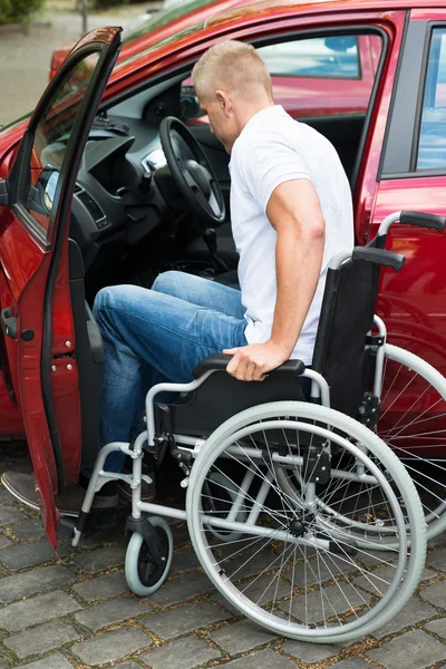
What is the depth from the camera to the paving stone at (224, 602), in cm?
317.6
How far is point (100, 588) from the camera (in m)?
3.23
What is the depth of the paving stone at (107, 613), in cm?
309.8
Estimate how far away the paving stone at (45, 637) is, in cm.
295.1
